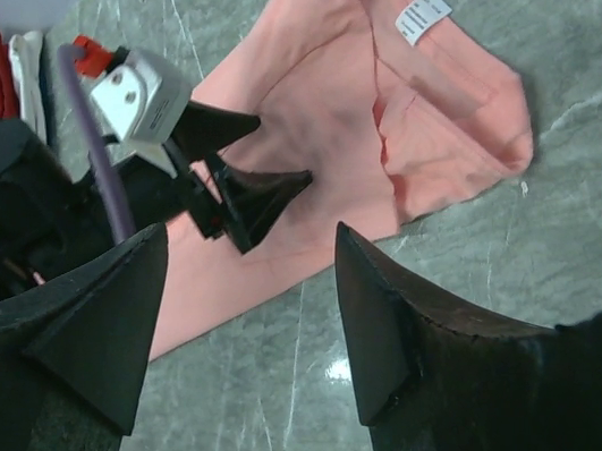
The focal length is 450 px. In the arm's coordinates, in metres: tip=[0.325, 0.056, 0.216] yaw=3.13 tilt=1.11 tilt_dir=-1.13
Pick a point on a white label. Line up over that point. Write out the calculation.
White label: at (426, 10)
Where the gripper would land: (461, 220)
Error right in the picture ≈ -0.019 m
Error up in the picture ≈ 0.151 m
Picture right, in the arm's axes = (cos(yaw), sin(yaw)) = (cos(3.13), sin(3.13)) = (-1.000, 0.012)
Picture up, in the arm's axes = (-sin(yaw), cos(yaw)) = (-0.012, -1.000)
Move = error right × picture right + error up × picture up = -0.019 × (-1.000, 0.012) + 0.151 × (-0.012, -1.000) = (0.017, -0.151) m
Goal = tip + move = (0.325, 0.056) + (0.017, -0.151) = (0.342, -0.095) m
Length of the move = √(0.017² + (-0.151)²) = 0.152 m
Lined up to begin with (within 0.02 m)? 0.152 ≥ 0.02, so no
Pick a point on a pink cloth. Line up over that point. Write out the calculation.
Pink cloth: at (404, 130)
Where the gripper would land: (461, 220)
Error right in the picture ≈ -0.038 m
Error up in the picture ≈ 0.066 m
Picture right, in the arm's axes = (cos(yaw), sin(yaw)) = (cos(3.13), sin(3.13)) = (-1.000, 0.012)
Picture up, in the arm's axes = (-sin(yaw), cos(yaw)) = (-0.012, -1.000)
Move = error right × picture right + error up × picture up = -0.038 × (-1.000, 0.012) + 0.066 × (-0.012, -1.000) = (0.037, -0.066) m
Goal = tip + move = (0.325, 0.056) + (0.037, -0.066) = (0.362, -0.010) m
Length of the move = √(0.037² + (-0.066)²) = 0.076 m
Lined up to begin with (within 0.02 m)? 0.076 ≥ 0.02, so no
